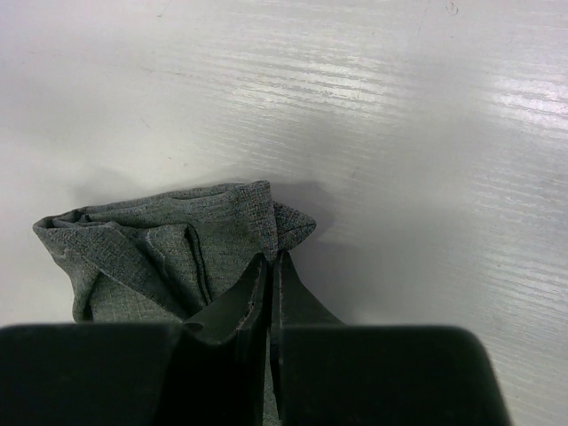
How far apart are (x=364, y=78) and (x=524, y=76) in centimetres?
5.2

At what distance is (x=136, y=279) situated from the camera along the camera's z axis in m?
0.17

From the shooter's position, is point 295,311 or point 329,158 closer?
point 295,311

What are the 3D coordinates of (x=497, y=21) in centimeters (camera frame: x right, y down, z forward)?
(6.9, -6.3, 11.2)

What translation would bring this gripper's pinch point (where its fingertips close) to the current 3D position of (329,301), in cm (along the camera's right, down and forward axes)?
(2.5, 2.0, 1.2)

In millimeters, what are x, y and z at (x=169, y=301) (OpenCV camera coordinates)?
(-59, 43, 177)

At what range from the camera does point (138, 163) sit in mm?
188

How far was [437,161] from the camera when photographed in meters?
0.13

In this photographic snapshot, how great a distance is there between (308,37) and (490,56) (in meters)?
0.07

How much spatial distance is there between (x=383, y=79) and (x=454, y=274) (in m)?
0.08

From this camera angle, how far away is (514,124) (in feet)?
0.38

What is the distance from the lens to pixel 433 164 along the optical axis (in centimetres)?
13.0

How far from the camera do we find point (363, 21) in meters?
0.13

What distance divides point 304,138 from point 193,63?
64 mm

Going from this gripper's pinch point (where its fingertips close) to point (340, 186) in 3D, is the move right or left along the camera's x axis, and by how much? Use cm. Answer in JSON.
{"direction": "right", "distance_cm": 2.8}

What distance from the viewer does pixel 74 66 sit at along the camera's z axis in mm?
189

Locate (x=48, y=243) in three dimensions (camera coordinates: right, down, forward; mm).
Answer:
(-120, 14, 175)

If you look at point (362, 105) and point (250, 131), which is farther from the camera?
point (250, 131)

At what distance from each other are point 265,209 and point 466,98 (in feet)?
0.27

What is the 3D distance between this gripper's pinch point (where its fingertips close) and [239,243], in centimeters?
1.8

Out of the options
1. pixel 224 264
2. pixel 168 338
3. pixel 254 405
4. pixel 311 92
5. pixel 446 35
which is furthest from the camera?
pixel 224 264

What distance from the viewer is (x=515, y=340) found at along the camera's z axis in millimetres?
134

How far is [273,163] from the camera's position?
15.6 cm

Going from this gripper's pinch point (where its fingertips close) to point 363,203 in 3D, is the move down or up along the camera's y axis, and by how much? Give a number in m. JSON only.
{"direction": "up", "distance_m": 0.024}

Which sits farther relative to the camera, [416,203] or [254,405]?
[416,203]

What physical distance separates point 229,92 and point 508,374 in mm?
165

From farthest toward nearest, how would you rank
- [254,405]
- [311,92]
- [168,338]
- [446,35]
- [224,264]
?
[224,264] → [311,92] → [446,35] → [254,405] → [168,338]
